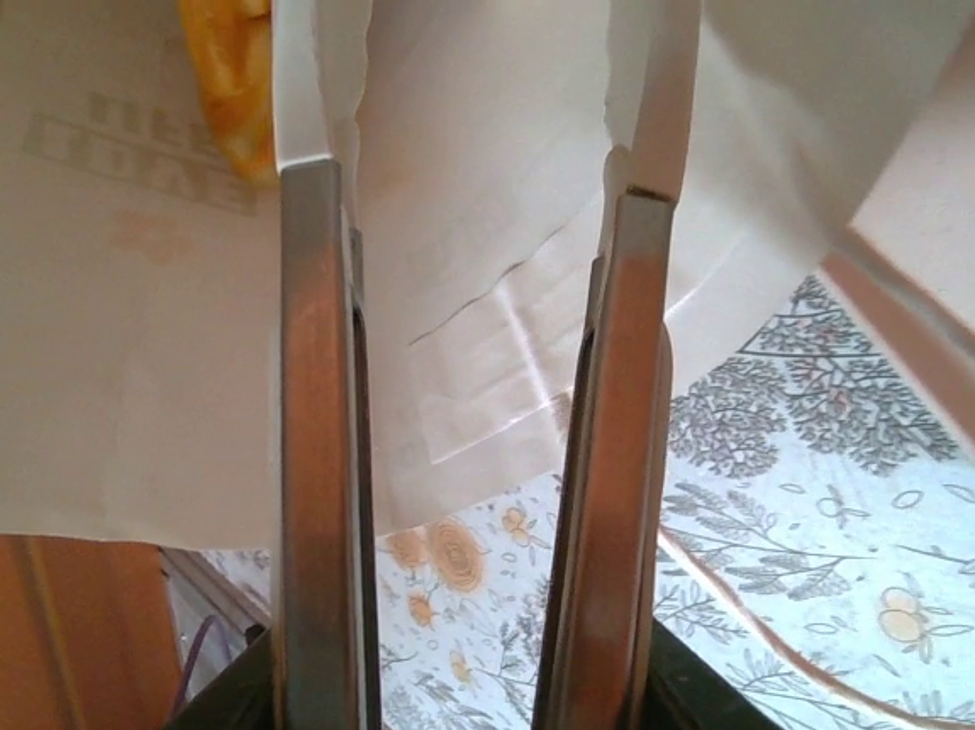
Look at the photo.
### What distance along the pointing axis separates the jaws from the yellow-orange toy pastry? If it isn't there, say "none".
approx. 16.5 cm

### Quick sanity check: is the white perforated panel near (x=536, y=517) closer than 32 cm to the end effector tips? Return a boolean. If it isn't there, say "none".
none

